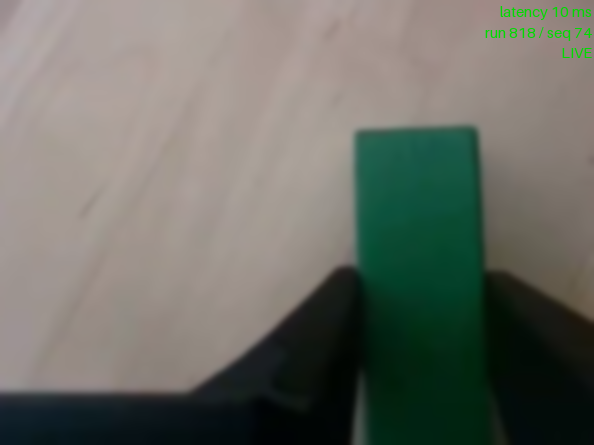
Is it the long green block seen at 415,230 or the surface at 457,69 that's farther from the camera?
the surface at 457,69

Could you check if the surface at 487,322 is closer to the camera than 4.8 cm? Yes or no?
no

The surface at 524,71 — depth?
about 10.9 cm

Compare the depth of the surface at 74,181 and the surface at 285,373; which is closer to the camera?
the surface at 285,373

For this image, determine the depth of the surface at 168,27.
about 12.0 cm

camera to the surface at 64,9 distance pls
about 12.4 cm

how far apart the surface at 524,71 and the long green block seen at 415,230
about 4.7 cm

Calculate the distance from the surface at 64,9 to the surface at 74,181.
about 3.9 cm

